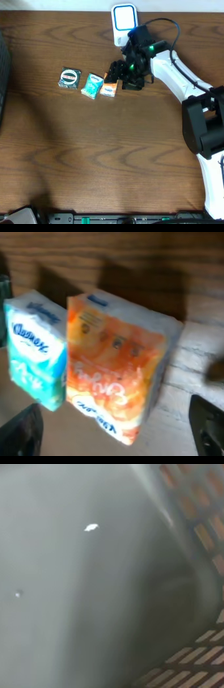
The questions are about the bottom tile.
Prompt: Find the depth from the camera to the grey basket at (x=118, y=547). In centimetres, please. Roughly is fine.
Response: Close to 39 centimetres.

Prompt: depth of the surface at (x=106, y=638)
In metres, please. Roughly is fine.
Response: Looks like 0.37 metres.

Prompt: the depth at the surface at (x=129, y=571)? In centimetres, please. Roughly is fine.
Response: Maybe 39 centimetres.

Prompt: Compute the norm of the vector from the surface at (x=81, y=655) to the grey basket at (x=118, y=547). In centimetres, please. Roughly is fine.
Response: About 11 centimetres, straight-line.

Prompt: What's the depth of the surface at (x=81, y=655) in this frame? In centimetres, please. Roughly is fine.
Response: 36 centimetres from the camera.

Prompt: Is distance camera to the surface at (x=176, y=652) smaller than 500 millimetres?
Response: Yes

